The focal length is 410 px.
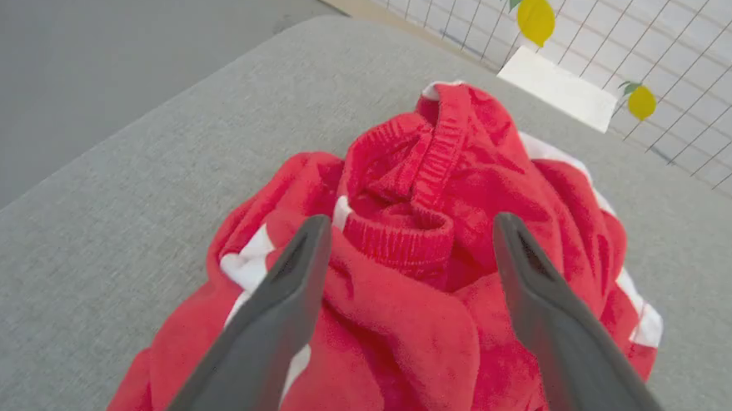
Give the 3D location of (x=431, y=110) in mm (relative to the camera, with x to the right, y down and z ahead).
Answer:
(38, -56, 237)

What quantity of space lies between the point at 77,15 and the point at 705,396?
3.503 feet

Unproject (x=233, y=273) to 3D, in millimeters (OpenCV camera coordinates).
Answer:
(-51, 26, 162)

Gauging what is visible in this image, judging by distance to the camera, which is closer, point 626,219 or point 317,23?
point 626,219

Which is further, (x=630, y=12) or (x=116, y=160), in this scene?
(x=630, y=12)

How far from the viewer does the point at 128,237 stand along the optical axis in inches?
8.30

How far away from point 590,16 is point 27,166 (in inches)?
35.96

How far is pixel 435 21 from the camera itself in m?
0.817

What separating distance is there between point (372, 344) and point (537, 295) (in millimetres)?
71

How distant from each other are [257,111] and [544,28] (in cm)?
63.3

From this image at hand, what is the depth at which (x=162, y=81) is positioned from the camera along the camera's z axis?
2.477 ft

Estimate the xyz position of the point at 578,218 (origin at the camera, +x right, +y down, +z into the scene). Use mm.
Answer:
(105, 6, 198)

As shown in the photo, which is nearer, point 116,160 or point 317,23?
point 116,160

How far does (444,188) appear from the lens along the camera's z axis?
188 mm

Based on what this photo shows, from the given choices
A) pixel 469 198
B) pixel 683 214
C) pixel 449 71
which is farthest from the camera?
pixel 449 71

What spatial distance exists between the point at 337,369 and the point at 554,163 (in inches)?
6.42

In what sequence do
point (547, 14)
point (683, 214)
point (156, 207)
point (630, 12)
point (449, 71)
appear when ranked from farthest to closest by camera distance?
point (547, 14), point (630, 12), point (449, 71), point (683, 214), point (156, 207)

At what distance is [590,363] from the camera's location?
0.065 m

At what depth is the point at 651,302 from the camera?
0.753ft

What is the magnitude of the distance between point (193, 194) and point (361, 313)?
14.1 cm

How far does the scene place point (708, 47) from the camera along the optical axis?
1.917 ft

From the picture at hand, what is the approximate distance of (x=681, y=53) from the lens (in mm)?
610

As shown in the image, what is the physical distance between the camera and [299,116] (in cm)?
28.2
